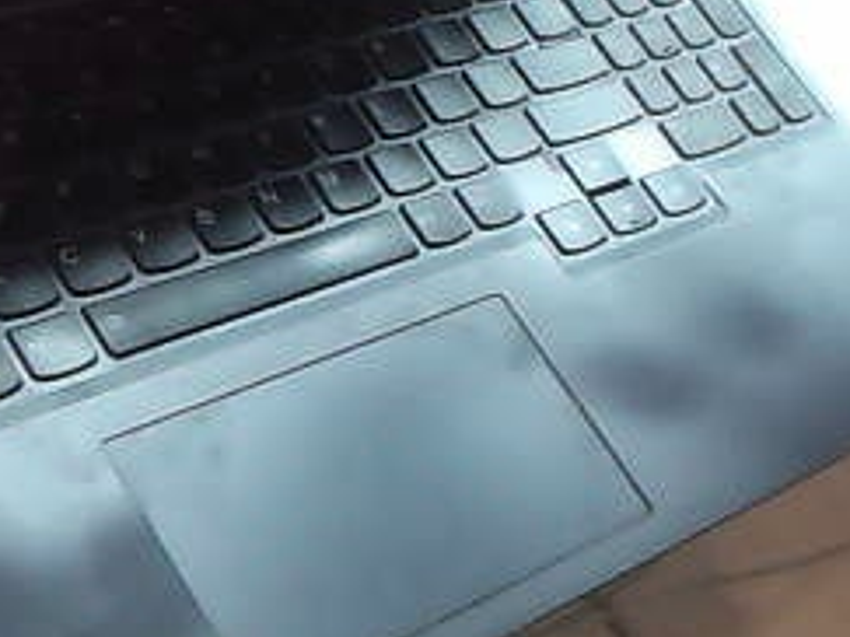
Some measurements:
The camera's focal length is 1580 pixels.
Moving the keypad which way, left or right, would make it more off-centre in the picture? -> Left
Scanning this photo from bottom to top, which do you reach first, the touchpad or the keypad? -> The touchpad
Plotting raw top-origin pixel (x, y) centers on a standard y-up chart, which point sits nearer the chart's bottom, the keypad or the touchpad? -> The keypad
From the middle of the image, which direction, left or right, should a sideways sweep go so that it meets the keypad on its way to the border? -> Left
